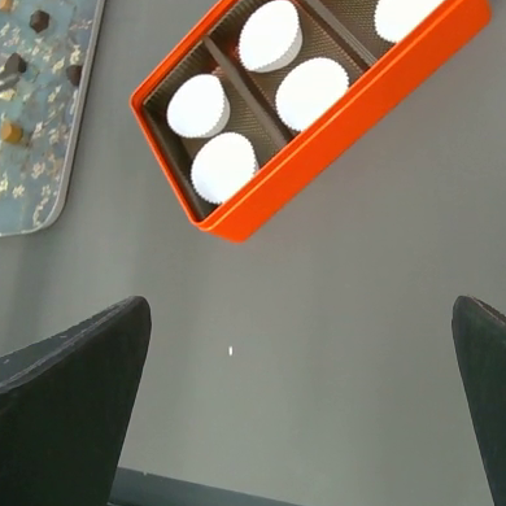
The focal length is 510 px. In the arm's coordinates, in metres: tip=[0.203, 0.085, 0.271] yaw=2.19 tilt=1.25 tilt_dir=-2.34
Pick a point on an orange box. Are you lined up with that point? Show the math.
Orange box: at (345, 132)
Spot straight below the gripper: (473, 370)
Error right in the picture ≈ -0.084 m
Error up in the picture ≈ 0.204 m
Picture right, in the arm's axes = (cos(yaw), sin(yaw)) = (cos(2.19), sin(2.19)) = (-0.580, 0.814)
Picture up, in the arm's axes = (-sin(yaw), cos(yaw)) = (-0.814, -0.580)
Move = error right × picture right + error up × picture up = -0.084 × (-0.580, 0.814) + 0.204 × (-0.814, -0.580) = (-0.117, -0.187) m
Goal = tip + move = (0.203, 0.085) + (-0.117, -0.187) = (0.086, -0.102) m
Length of the move = √((-0.117)² + (-0.187)²) = 0.221 m
Lined up (within 0.02 m)? 0.221 ≥ 0.02, so no
